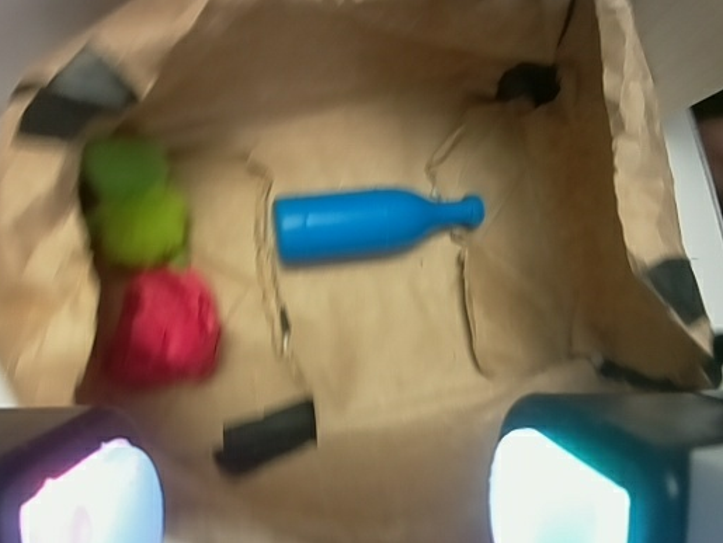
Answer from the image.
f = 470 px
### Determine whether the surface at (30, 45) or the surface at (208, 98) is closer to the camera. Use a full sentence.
Of the surface at (30, 45) and the surface at (208, 98), the lower depth value goes to the surface at (30, 45).

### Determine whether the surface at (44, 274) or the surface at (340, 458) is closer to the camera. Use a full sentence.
Of the surface at (44, 274) and the surface at (340, 458), the lower depth value goes to the surface at (44, 274).

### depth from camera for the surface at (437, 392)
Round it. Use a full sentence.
The surface at (437, 392) has a depth from the camera of 25 cm.

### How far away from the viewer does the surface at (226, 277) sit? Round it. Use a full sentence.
The surface at (226, 277) lies at roughly 24 cm from the camera.

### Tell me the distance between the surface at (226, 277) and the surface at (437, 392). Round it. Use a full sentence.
From the surface at (226, 277) to the surface at (437, 392) it is 13 cm.

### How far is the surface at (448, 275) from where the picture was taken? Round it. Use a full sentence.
The distance between the lens and the surface at (448, 275) is 26 cm.

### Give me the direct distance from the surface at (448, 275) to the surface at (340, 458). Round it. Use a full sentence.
In the real scene, the surface at (448, 275) and the surface at (340, 458) are separated by 11 cm, point to point.

